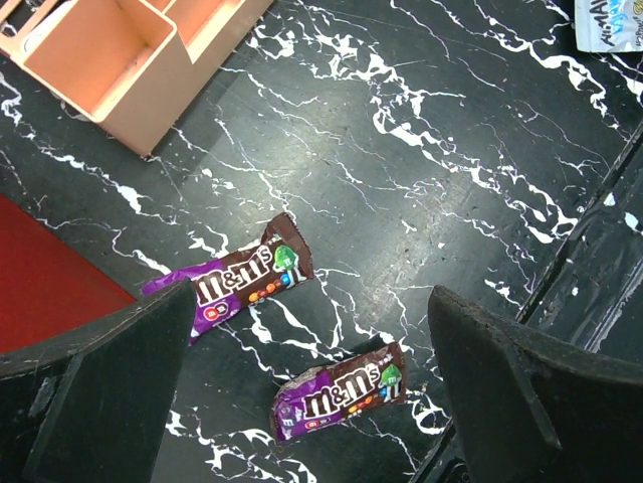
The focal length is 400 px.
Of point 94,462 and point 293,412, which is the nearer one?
point 94,462

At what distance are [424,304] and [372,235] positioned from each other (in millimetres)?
78

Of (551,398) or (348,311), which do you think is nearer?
(551,398)

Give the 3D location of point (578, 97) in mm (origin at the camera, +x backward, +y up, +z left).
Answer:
(-376, 142, -255)

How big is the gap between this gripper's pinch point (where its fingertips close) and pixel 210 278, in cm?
18.1

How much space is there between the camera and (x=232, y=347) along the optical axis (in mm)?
340

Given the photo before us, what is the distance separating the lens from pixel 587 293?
369mm

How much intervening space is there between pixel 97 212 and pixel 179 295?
249 millimetres

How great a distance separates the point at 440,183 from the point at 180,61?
0.24 m

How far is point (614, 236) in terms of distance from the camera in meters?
0.37

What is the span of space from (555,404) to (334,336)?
0.28 m

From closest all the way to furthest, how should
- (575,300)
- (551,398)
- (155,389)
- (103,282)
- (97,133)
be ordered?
(551,398) → (155,389) → (103,282) → (97,133) → (575,300)

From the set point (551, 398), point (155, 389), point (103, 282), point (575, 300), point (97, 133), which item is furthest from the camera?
point (575, 300)

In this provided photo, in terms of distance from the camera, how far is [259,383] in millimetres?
340

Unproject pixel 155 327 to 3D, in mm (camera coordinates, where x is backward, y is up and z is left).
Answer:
(-113, -24, 46)

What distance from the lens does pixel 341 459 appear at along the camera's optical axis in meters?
0.34

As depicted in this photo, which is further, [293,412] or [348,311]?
[348,311]

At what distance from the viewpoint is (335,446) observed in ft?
1.13

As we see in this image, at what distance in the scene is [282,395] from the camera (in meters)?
0.32

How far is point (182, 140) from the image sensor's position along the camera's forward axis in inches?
13.52

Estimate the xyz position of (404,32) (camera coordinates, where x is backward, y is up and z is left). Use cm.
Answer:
(-36.4, 19.7, -8.4)

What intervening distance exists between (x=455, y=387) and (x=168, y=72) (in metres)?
0.28

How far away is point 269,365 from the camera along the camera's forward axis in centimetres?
34.2

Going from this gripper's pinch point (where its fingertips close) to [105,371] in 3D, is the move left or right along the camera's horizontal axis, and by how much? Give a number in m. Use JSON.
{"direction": "left", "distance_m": 0.045}

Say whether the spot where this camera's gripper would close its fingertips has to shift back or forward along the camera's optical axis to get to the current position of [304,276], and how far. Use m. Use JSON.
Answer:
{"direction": "forward", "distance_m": 0.191}

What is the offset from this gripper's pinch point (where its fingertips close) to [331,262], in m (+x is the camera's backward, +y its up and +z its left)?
(-0.201, 0.003, -0.017)

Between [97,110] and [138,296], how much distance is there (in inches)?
6.32
